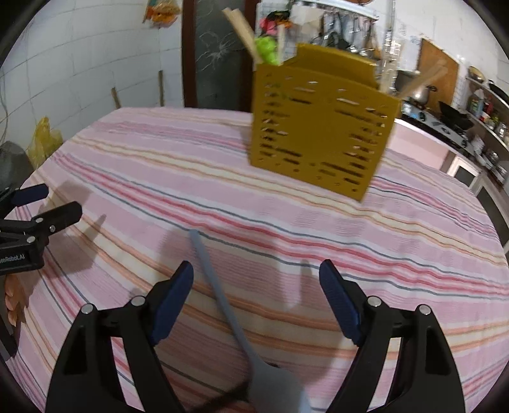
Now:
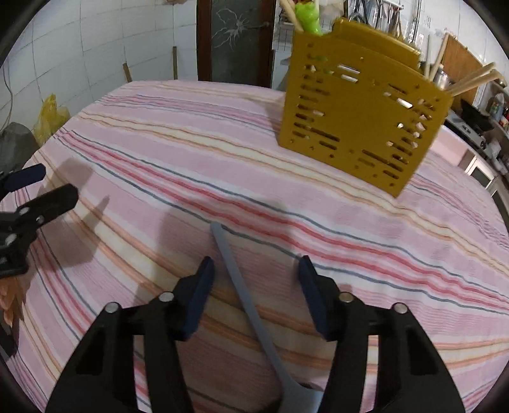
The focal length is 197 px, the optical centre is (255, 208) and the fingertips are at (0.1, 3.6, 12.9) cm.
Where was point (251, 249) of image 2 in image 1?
[224, 251]
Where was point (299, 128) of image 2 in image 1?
[266, 148]
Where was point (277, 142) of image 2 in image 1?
[248, 161]
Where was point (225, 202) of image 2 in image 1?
[201, 214]
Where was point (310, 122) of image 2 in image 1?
[274, 142]
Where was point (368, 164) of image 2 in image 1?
[330, 174]
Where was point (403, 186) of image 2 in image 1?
[365, 190]
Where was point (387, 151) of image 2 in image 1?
[345, 160]
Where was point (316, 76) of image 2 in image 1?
[275, 101]
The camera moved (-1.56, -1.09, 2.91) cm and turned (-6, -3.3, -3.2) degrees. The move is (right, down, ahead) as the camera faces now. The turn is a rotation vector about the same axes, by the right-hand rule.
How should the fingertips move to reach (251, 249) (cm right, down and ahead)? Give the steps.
In image 1: (224, 251)
Lens distortion: small
Without the rotation = (224, 251) rotated by (6, 3.3, 3.2) degrees = (234, 228)
Parallax in y = 228 - 249 = -21 px
Pixels from centre = 228 - 208 = 20 px
Depth = (focal length * move down - pixels from centre * move ahead) / parallax = (197 * (-1.09) - 20 * 2.91) / (-21) = (-214.73 - 58.2) / (-21) = -272.93 / (-21) = 13.0 cm
Right of the camera = (x - centre x) * depth / focal length = (251 - 255) * 13.0 / 197 = -0.3 cm
Down from the camera = (y - centre y) * depth / focal length = (249 - 208) * 13.0 / 197 = 2.7 cm
From the fingertips = (right, down, depth) - fingertips = (-0.3, 2.7, 13.0) - (0.1, 3.6, 12.9) = (-0.4, -0.9, 0.1) cm
Between the fingers? yes
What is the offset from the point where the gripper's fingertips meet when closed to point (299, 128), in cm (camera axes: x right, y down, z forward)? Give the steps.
In image 1: (266, 148)
Lens distortion: too large to triangulate
Estimated depth: about 18.6 cm
Right of the camera: about 4.6 cm
Down from the camera: about -8.3 cm
From the fingertips = (right, down, depth) - fingertips = (4.6, -8.3, 18.6) - (0.1, 3.6, 12.9) = (4.5, -11.9, 5.7) cm
Between the fingers? no
